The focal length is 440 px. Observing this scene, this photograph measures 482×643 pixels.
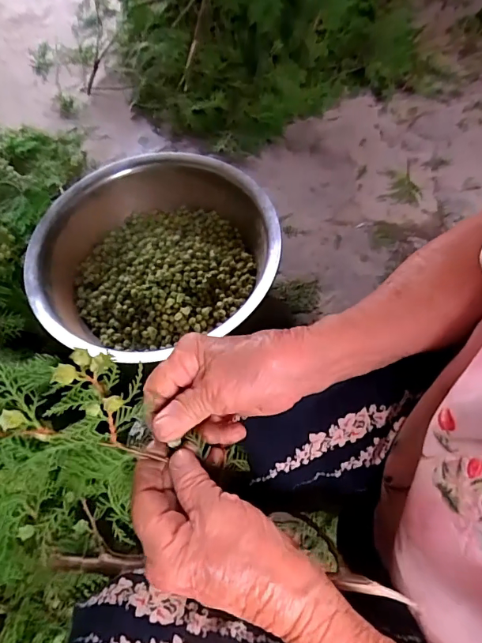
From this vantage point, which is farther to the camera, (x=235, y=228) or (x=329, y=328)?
(x=235, y=228)

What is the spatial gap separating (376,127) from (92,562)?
1084mm

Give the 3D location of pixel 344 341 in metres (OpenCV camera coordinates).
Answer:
(0.070, 0.014, 0.298)

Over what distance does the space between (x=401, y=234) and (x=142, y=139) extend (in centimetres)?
69.3

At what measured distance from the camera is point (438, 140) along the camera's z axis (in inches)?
41.34

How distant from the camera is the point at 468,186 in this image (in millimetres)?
978

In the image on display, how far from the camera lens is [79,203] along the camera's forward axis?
87.0cm

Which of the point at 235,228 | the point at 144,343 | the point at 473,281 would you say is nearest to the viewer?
the point at 473,281

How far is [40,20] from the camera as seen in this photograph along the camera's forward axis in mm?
1302

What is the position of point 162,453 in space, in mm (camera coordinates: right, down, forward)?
(-51, 87, 288)

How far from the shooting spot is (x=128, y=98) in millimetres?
1168

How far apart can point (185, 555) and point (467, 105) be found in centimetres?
125.7

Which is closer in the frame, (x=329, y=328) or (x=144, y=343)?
(x=329, y=328)

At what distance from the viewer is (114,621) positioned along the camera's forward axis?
10.71 inches

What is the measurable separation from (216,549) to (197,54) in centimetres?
119.1

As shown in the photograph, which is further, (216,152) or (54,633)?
(216,152)

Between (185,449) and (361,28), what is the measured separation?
4.103 ft

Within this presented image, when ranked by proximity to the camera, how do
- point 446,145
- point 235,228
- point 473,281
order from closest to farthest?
point 473,281 → point 235,228 → point 446,145

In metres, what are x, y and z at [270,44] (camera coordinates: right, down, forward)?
(0.071, -0.662, 1.051)

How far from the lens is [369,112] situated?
1104 mm

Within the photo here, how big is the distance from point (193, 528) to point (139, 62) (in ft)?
3.878

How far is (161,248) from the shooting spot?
868 mm

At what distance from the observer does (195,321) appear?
2.666 feet
